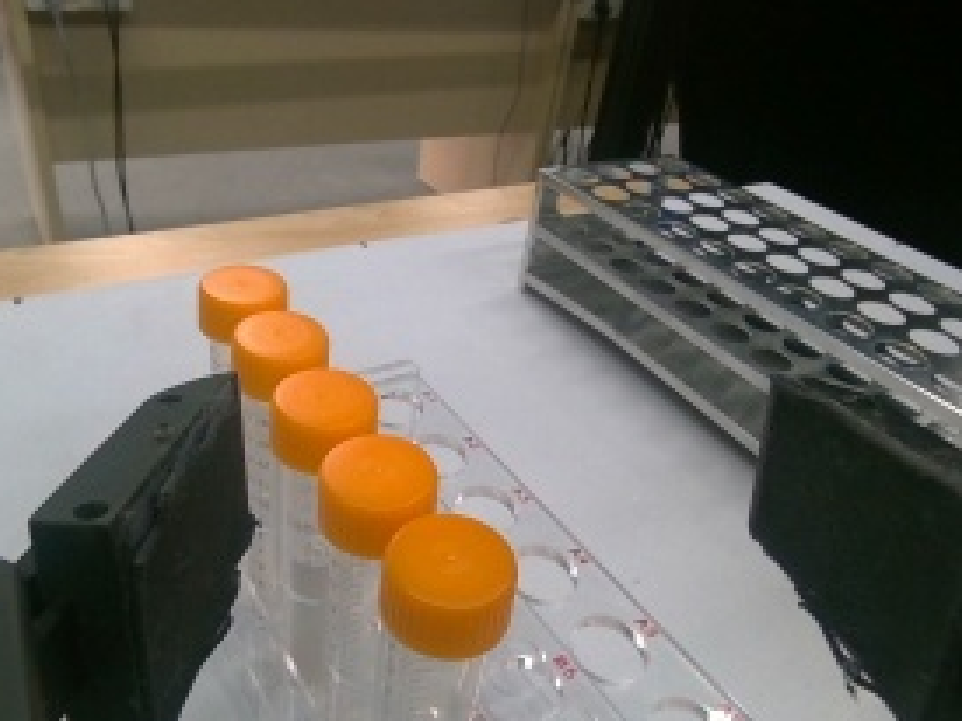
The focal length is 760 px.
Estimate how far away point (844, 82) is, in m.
1.179
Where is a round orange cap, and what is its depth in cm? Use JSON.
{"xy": [239, 292], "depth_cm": 17.5}
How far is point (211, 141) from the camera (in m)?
1.516
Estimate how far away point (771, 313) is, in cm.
30.7
